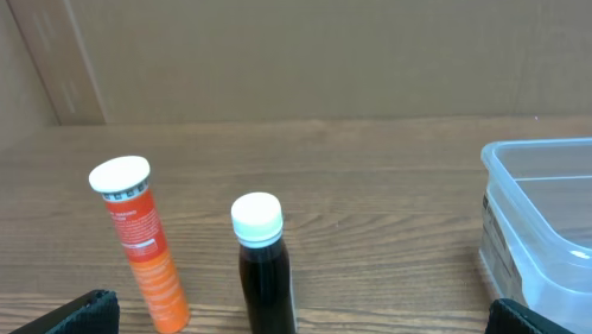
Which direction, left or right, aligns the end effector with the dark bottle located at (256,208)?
Left.
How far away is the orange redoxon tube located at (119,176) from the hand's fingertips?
170 millimetres.
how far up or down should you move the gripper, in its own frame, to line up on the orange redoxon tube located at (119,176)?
27 millimetres down.
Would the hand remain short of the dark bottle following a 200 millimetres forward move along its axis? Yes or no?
No.
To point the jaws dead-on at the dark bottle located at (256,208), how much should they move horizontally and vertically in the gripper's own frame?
26 millimetres left / 45 millimetres down.
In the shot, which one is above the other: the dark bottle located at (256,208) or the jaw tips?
The dark bottle located at (256,208).
